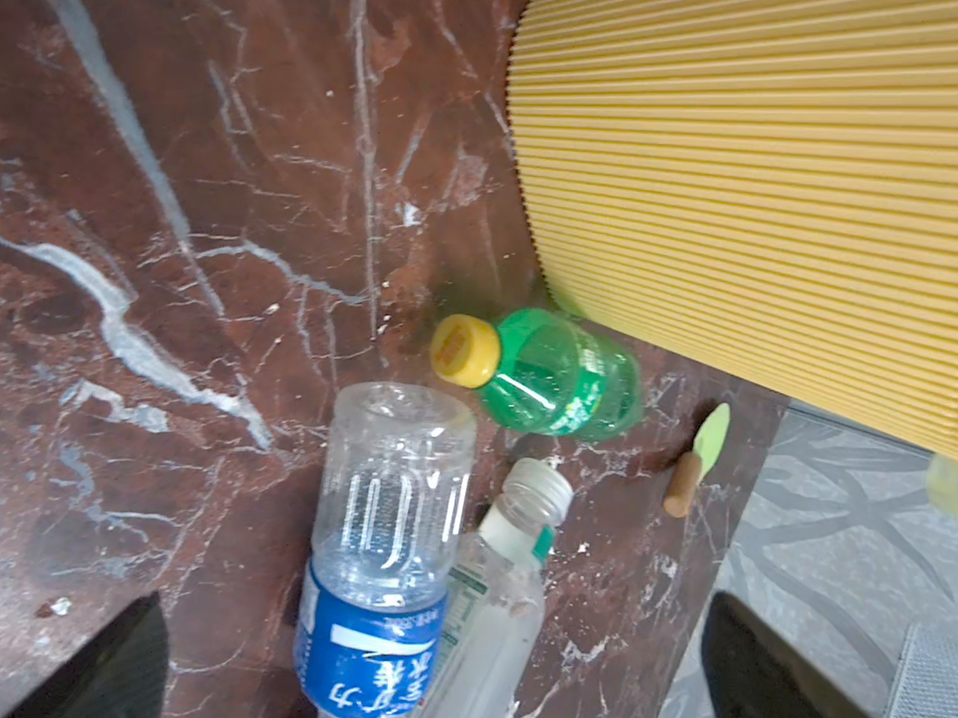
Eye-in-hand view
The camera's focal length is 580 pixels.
Given the green bottle and the yellow cap @ [467, 341], the object that is smaller in reality is the yellow cap.
Carrying the yellow cap @ [467, 341] to the yellow bin @ [883, 99] means a horizontal move to the right in the frame.
toward the green bottle, the camera-relative depth direction for the yellow bin @ [883, 99]: farther
